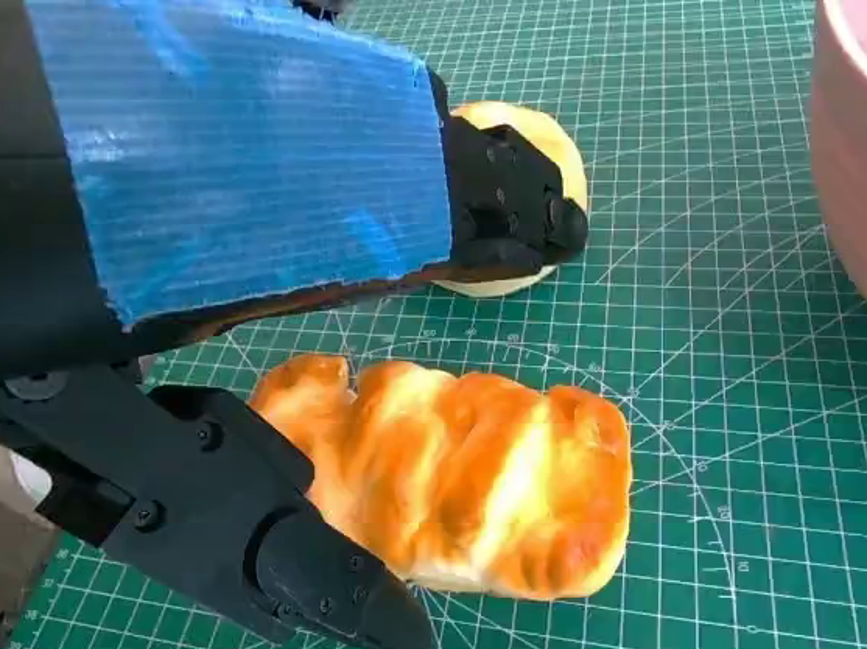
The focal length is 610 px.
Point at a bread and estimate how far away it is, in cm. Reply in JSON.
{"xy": [481, 483], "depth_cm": 14.5}
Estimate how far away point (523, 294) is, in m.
0.23
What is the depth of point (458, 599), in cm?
17.4
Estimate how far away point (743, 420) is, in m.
0.19
